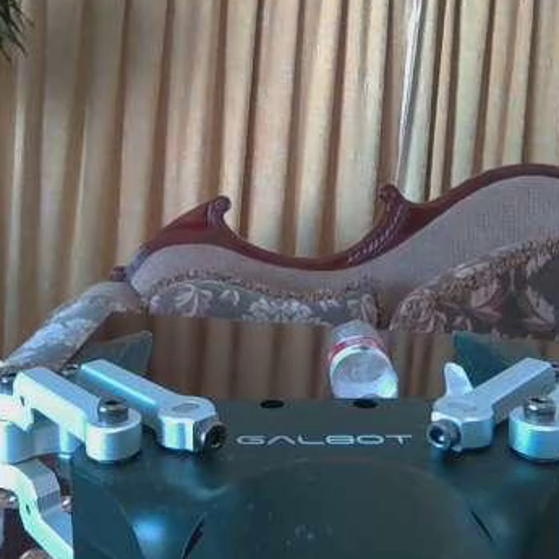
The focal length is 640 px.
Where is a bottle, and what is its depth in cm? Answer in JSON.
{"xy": [360, 365], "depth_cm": 66.2}
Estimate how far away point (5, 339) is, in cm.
263.6
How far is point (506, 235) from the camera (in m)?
2.07
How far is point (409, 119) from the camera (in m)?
2.65
